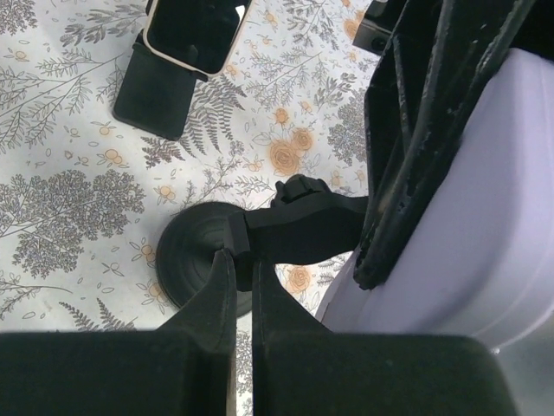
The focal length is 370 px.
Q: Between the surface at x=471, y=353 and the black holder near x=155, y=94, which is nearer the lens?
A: The surface at x=471, y=353
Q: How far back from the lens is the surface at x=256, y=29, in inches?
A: About 18.9 inches
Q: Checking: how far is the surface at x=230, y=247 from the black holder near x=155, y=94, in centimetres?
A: About 28.3 centimetres
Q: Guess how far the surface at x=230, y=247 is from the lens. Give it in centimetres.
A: About 14.2 centimetres
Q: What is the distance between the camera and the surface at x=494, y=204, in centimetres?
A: About 6.2 centimetres
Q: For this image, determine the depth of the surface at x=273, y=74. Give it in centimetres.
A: About 47.4 centimetres
